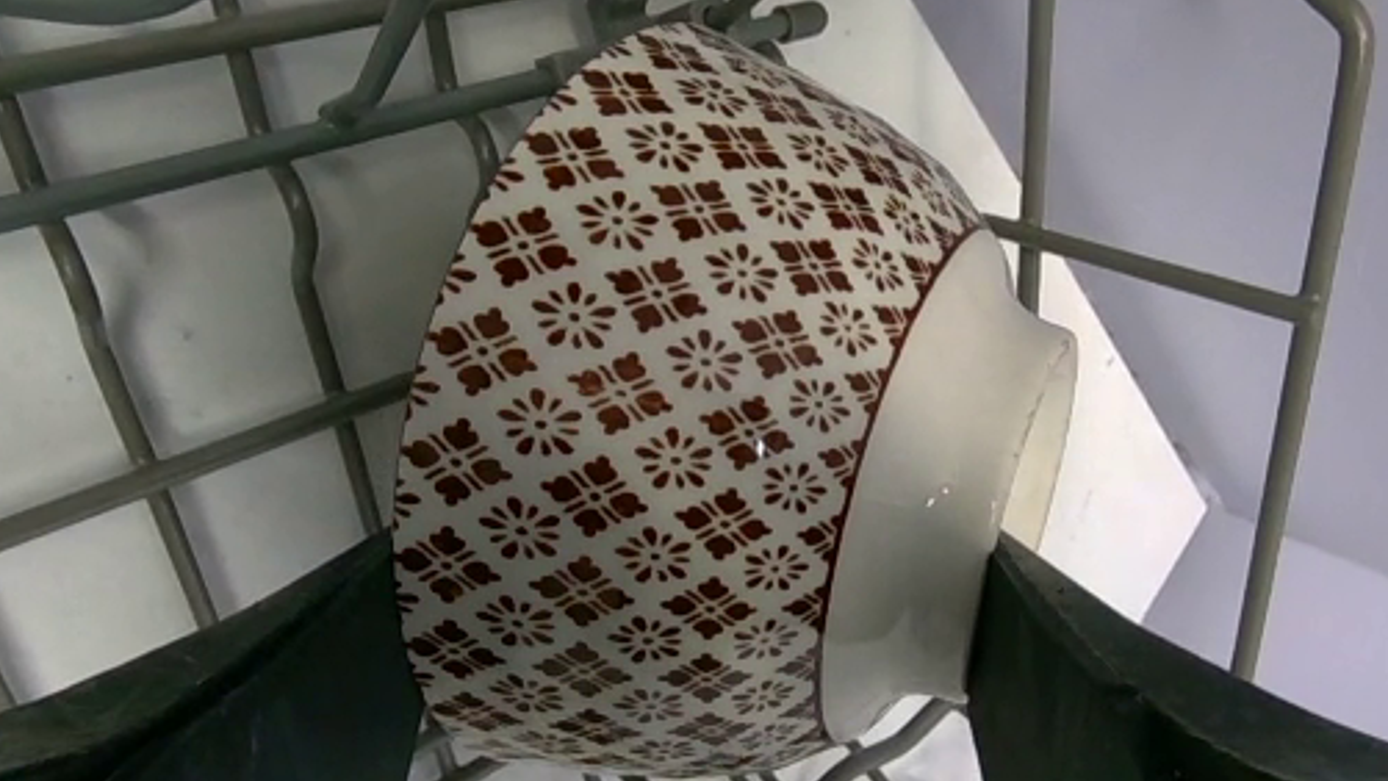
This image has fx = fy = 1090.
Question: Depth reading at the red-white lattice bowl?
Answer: Approx. 0.110 meters.

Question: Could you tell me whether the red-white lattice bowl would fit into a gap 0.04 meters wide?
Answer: No.

